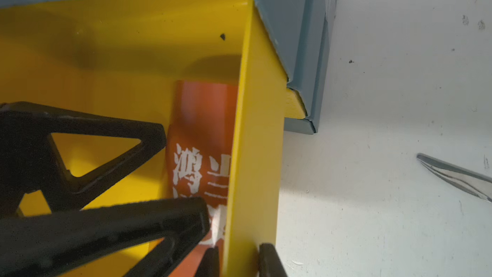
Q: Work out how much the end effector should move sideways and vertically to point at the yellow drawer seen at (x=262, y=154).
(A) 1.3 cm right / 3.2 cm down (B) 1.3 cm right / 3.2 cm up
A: (B) 1.3 cm right / 3.2 cm up
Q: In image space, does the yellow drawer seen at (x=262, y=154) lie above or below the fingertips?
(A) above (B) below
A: (A) above
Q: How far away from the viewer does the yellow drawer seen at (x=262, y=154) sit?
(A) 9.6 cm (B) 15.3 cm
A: (A) 9.6 cm
